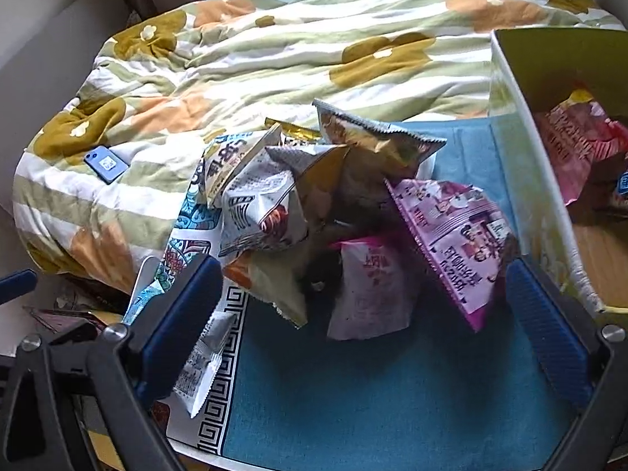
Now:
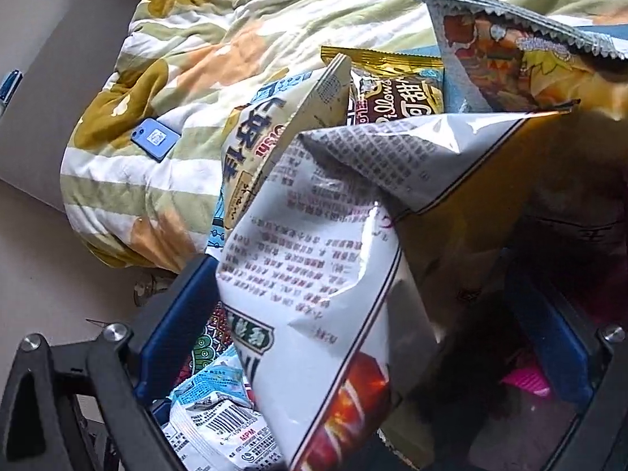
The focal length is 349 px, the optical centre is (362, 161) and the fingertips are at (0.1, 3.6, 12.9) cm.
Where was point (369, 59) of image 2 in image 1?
[290, 129]
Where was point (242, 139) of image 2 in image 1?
[221, 156]
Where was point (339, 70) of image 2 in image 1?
[275, 132]
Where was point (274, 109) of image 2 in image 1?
[240, 145]
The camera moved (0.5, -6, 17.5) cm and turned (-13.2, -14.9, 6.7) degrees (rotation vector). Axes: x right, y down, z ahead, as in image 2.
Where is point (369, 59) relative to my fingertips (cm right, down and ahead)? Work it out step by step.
In image 1: (290, 129)
Lens distortion: small
With the camera's turn undone = (290, 129) rotated by (13.2, 14.9, -6.7) degrees = (373, 50)
Parallax in y = 50 - 59 = -9 px, too small to triangulate
Depth ≈ 21.7 cm
Right of the camera ≈ 0.4 cm
Down from the camera ≈ -6.5 cm
Offset = (right, down, depth) - fingertips = (0.4, -6.5, 21.7) - (0.1, 3.6, 12.9) = (0.3, -10.1, 8.8) cm
Between the fingers? no
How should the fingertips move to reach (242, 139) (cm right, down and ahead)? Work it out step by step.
In image 1: (221, 156)
Lens distortion: too large to triangulate
Depth ≈ 17.6 cm
Right of the camera ≈ -6.3 cm
Down from the camera ≈ -1.2 cm
Offset = (right, down, depth) - fingertips = (-6.3, -1.2, 17.6) - (0.1, 3.6, 12.9) = (-6.4, -4.8, 4.7) cm
Between the fingers? no
